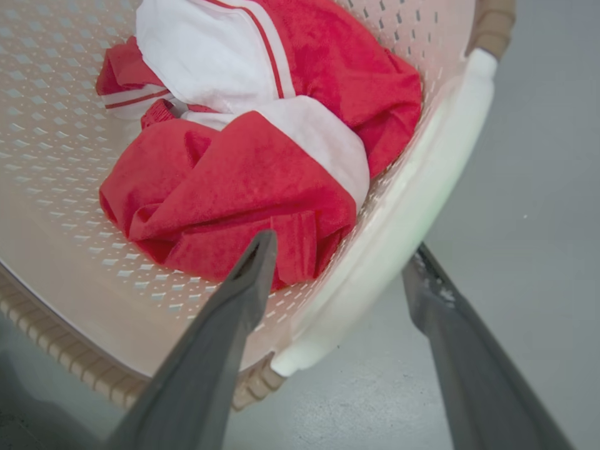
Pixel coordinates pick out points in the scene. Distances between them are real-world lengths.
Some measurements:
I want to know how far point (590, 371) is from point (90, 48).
515 mm

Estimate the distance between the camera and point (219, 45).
237 mm

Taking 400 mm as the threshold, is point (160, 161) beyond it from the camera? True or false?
False

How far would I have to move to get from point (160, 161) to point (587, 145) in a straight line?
336 mm

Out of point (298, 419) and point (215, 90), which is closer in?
Point (215, 90)

